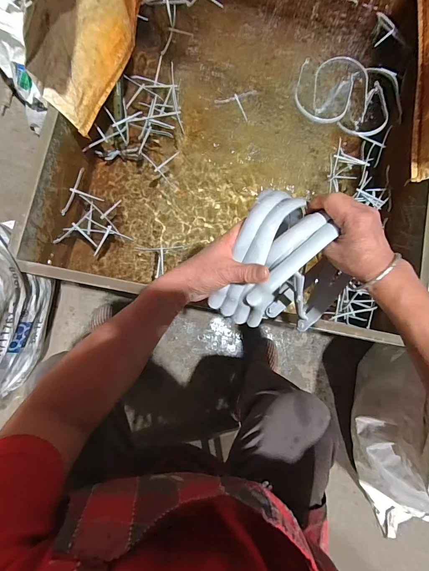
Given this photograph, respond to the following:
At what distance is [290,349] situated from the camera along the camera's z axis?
855mm

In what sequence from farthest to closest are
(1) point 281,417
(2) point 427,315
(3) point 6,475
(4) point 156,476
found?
1. (1) point 281,417
2. (2) point 427,315
3. (4) point 156,476
4. (3) point 6,475

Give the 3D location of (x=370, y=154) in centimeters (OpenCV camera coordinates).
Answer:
(42.7, -36.1, 80.1)

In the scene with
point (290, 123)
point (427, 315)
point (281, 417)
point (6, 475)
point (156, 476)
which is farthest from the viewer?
point (290, 123)

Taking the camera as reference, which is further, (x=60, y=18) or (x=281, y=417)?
(x=60, y=18)

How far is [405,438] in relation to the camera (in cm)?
59.4

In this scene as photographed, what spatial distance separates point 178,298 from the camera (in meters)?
0.343

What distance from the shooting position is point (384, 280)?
32.3 cm

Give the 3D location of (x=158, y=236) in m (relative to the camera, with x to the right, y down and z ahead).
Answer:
(-0.153, -0.135, 0.794)

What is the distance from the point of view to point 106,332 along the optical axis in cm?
31.8

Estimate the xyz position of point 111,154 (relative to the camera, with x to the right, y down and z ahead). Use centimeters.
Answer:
(-27.3, -34.9, 77.7)

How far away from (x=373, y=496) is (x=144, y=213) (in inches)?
39.35

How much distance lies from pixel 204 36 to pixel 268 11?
19.5 cm

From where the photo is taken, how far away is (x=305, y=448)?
14.26 inches

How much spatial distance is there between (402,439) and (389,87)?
0.891 metres

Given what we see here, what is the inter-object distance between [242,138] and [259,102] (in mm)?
105

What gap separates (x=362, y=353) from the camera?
2.741 ft

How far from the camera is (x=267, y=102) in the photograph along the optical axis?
757 millimetres

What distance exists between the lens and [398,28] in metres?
0.817

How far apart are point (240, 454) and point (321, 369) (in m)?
0.526

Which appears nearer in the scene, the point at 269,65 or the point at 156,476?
the point at 156,476

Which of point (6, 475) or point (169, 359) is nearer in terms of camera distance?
point (6, 475)

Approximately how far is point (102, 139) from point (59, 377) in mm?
619
